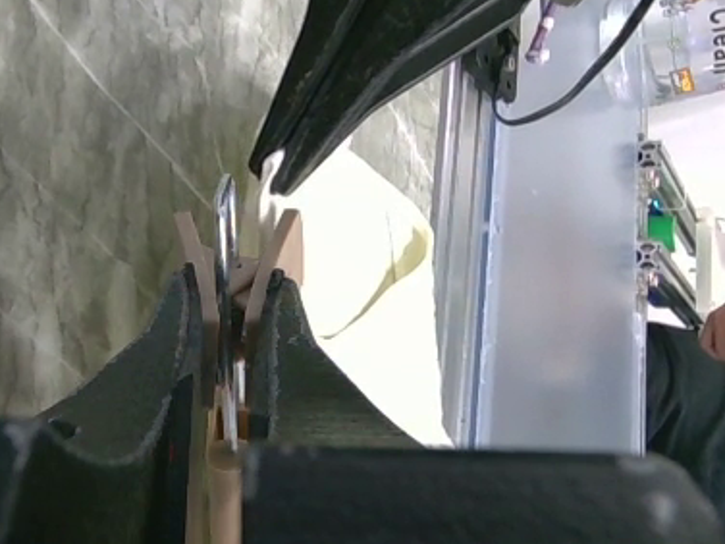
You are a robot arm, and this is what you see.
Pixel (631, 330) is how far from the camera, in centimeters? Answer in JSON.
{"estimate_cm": 84.2}
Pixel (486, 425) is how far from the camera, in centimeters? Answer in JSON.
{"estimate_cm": 47.9}
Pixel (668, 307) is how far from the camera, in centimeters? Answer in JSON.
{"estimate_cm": 103.2}
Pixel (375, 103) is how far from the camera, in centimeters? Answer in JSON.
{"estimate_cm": 18.2}
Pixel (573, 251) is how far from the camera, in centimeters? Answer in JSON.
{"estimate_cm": 65.2}
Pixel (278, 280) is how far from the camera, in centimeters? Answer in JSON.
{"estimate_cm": 13.7}
